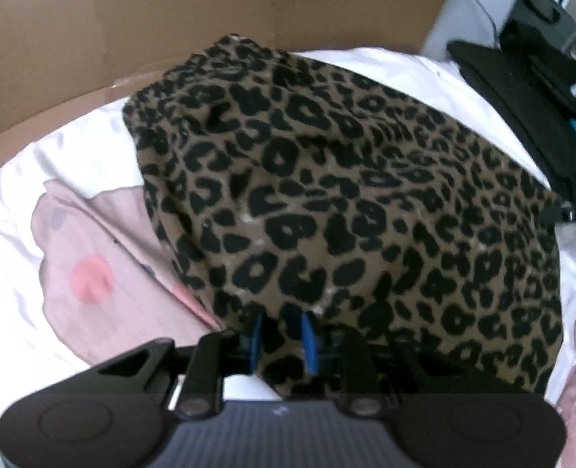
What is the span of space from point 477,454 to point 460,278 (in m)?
0.17

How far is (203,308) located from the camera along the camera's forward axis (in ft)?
0.53

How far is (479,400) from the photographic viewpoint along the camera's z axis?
49 millimetres

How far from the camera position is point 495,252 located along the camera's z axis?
188 mm

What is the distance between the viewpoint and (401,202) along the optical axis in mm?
195

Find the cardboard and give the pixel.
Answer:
(165, 25)

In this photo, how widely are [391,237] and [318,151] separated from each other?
0.276 feet

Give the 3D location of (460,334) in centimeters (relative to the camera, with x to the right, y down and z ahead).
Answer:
(11.6, 6.5, 16.3)

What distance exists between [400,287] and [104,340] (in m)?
0.19

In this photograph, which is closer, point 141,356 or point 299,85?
point 141,356

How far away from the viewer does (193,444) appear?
41 mm

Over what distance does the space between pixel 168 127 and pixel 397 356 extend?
0.689 ft

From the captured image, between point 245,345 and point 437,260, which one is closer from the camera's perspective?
point 245,345

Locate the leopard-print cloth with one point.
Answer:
[343, 211]

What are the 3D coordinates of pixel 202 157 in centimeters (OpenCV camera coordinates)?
(-5.6, -5.1, 18.6)

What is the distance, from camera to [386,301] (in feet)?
0.56

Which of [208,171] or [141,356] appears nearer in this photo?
[141,356]

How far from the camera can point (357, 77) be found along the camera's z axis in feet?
0.85

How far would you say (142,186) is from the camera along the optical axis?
0.21 m
